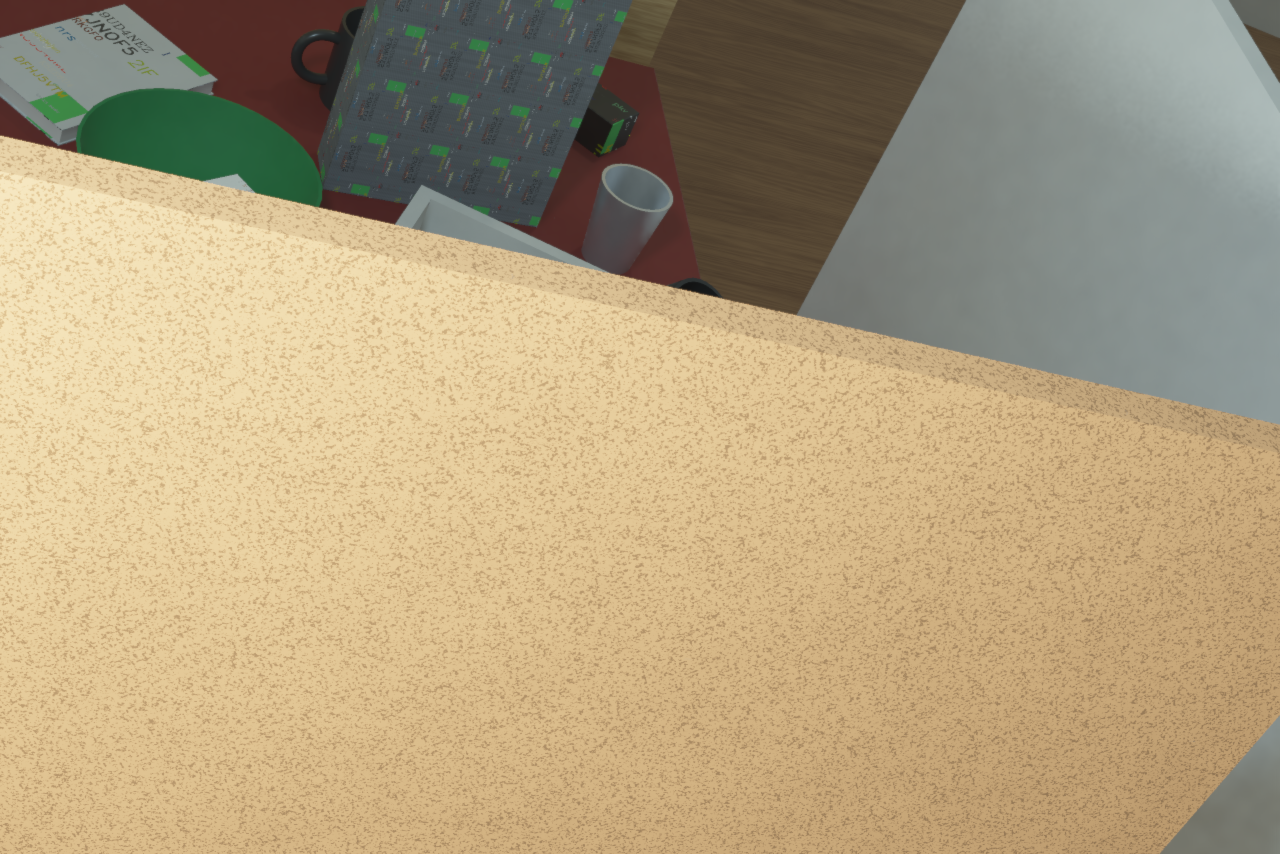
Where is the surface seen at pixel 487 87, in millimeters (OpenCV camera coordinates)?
(-125, -279, 1692)

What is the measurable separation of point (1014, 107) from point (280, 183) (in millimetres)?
713

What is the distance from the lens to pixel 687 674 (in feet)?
3.020

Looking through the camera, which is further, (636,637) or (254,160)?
(254,160)

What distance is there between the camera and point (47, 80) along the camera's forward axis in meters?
1.677

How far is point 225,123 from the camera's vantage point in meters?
1.674

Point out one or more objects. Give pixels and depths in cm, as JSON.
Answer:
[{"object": "book", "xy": [89, 68], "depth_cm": 171.0}]

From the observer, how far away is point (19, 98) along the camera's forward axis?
1.655m

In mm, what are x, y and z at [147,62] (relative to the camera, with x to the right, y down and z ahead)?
(-417, -309, 1746)

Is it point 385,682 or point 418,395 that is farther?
point 385,682

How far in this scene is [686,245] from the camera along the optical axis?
1.872m

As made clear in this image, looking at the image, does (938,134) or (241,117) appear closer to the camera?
(241,117)

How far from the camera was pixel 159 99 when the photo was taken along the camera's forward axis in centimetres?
165.0

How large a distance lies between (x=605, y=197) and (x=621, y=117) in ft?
0.632

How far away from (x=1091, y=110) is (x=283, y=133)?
0.702 metres

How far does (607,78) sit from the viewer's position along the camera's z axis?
6.690 ft

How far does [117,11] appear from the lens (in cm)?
178.5

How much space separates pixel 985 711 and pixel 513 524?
26.3 centimetres
